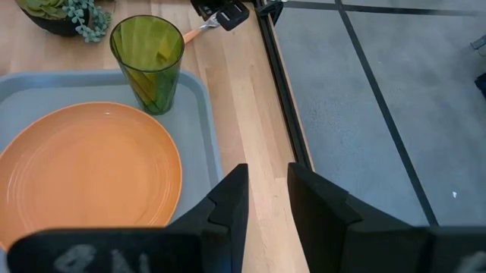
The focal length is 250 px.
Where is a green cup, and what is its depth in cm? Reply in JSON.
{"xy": [146, 38], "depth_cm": 34.7}
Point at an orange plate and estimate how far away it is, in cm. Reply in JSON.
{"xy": [92, 169], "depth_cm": 38.2}
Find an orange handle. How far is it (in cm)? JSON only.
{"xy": [191, 34], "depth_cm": 52.6}
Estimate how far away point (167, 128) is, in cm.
44.4
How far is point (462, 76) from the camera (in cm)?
199.6
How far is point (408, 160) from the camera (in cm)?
155.9
